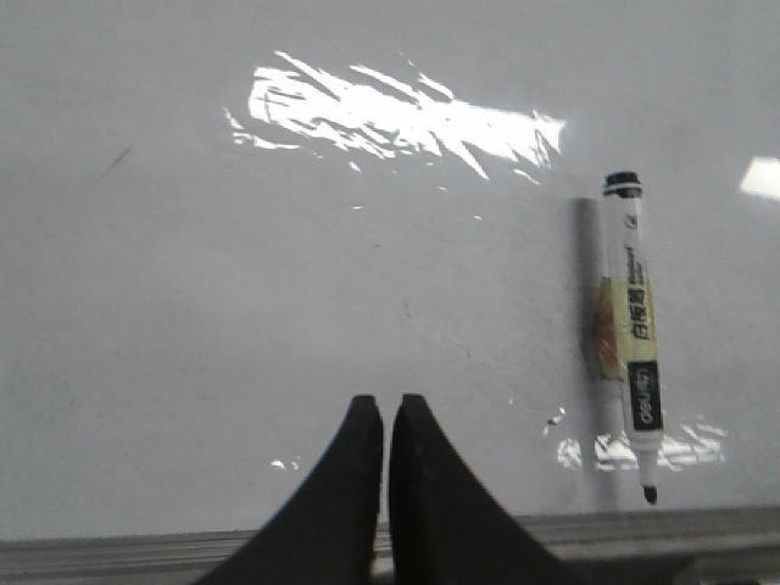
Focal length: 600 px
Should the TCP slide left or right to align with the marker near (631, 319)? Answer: Right
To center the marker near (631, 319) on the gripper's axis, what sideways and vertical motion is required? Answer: 0.10 metres to the right and 0.03 metres down
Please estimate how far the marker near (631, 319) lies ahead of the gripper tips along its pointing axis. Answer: About 0.12 metres
